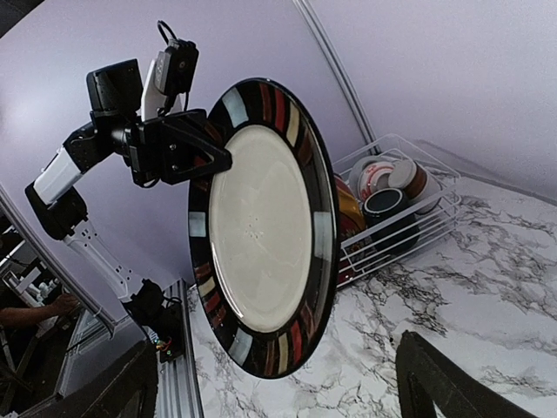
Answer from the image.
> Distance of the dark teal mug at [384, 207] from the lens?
461 mm
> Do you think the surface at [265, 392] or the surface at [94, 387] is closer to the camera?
the surface at [94, 387]
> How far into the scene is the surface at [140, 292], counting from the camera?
589 mm
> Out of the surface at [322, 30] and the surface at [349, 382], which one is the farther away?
the surface at [322, 30]
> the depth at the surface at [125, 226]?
774 mm
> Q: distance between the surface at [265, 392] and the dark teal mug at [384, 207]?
351 mm
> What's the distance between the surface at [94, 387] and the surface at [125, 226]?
800 mm
